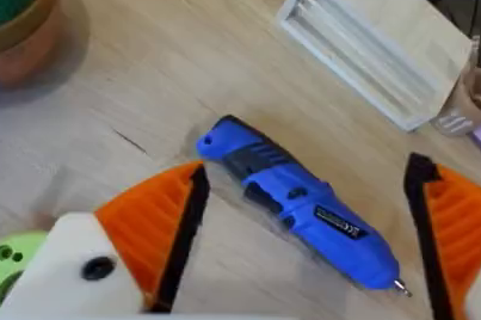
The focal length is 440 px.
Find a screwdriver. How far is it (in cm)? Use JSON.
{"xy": [301, 209], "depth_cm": 35.3}
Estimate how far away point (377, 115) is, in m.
0.459
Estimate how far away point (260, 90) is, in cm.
41.8
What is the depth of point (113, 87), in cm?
36.8
